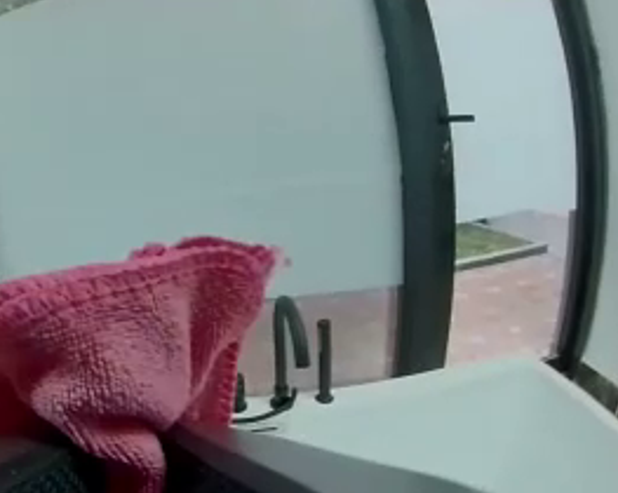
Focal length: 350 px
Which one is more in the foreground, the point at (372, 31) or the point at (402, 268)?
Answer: Between the point at (402, 268) and the point at (372, 31), the nearer to the camera turns out to be the point at (372, 31).
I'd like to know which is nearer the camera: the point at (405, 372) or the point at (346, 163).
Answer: Comparing the point at (405, 372) and the point at (346, 163), the smaller distance from the camera belongs to the point at (346, 163).
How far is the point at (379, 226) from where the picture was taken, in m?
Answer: The distance from the camera to the point at (379, 226) is 1.31 m.
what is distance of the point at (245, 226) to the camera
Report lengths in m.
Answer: Along the camera's viewing axis, the point at (245, 226) is 1.20 m out.
